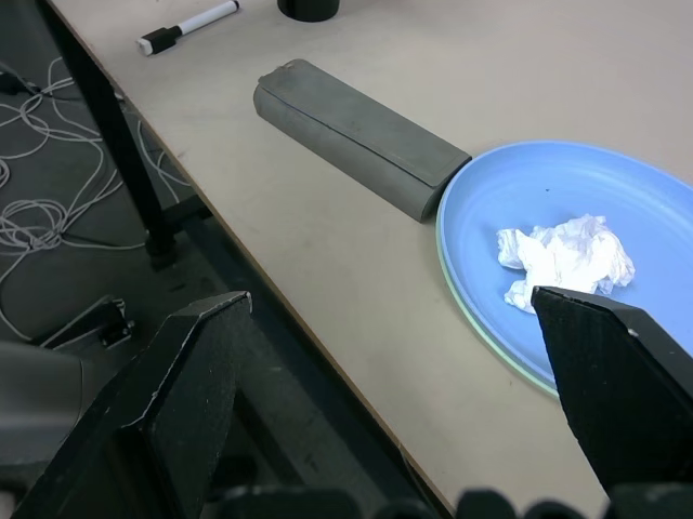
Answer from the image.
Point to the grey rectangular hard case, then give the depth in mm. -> <357, 134>, 273mm
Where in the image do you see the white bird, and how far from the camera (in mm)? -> No white bird in view
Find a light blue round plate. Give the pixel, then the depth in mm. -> <564, 204>, 274mm
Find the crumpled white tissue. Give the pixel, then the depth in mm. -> <569, 254>, 223mm
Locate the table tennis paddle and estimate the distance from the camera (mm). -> No table tennis paddle visible
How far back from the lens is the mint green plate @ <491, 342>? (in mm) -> 208mm
